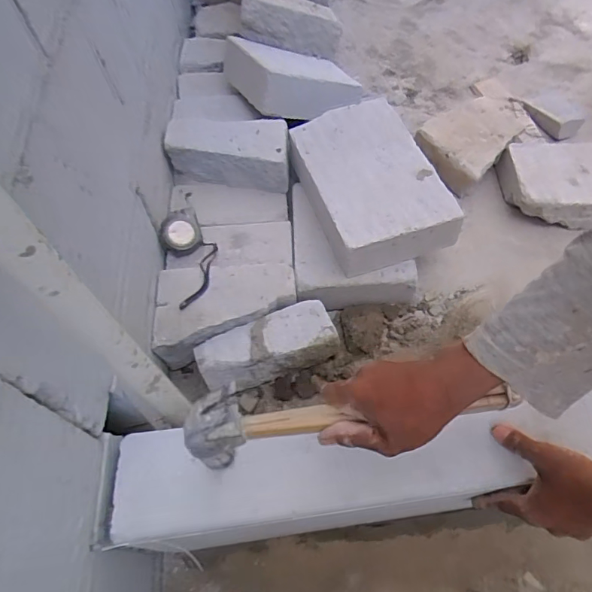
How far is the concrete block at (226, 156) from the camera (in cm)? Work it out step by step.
Opposite edges: (164, 151), (287, 153)
True size ≈ 21.9 cm
Size in pixels = √((287 - 164)² + (153 - 151)²) = 123 px
Focal length ≈ 460 px
Distance = focal length × true size / size in pixels = 460 × 21.9 / 123 = 81.9 cm
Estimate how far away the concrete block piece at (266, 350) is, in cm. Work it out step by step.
Opposite edges: (200, 373), (333, 323)
True size ≈ 21.2 cm
Size in pixels = √((333 - 200)² + (373 - 323)²) = 142 px
Distance = focal length × true size / size in pixels = 460 × 21.2 / 142 = 68.7 cm
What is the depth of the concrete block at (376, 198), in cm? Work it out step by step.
Opposite edges: (337, 108), (409, 259)
True size ≈ 28.6 cm
Size in pixels = √((409 - 337)² + (259 - 108)²) = 167 px
Distance = focal length × true size / size in pixels = 460 × 28.6 / 167 = 78.8 cm
